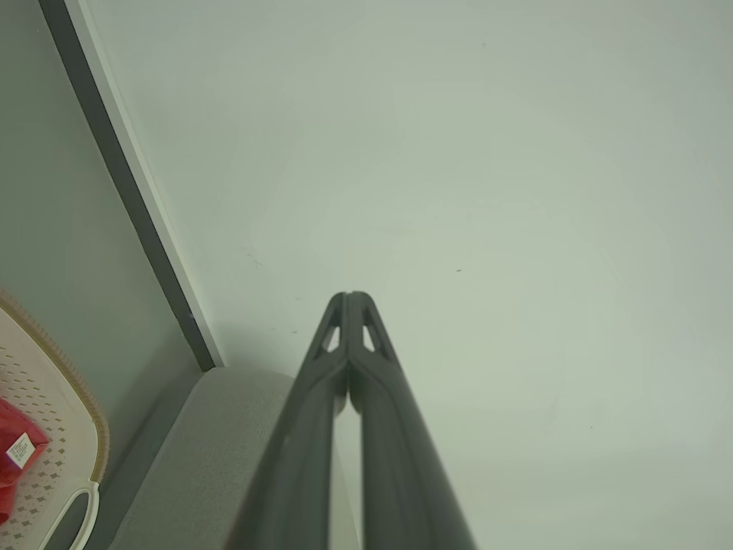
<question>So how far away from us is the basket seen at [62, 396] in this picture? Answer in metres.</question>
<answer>0.358</answer>
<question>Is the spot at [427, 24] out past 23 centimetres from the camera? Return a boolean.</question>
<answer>true</answer>
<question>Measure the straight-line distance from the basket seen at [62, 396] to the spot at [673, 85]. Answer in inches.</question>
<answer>34.5</answer>
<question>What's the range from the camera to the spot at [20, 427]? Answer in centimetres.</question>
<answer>36.7</answer>
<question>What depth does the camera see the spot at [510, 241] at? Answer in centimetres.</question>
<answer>65.8</answer>
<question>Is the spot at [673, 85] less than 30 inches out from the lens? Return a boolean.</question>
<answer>true</answer>
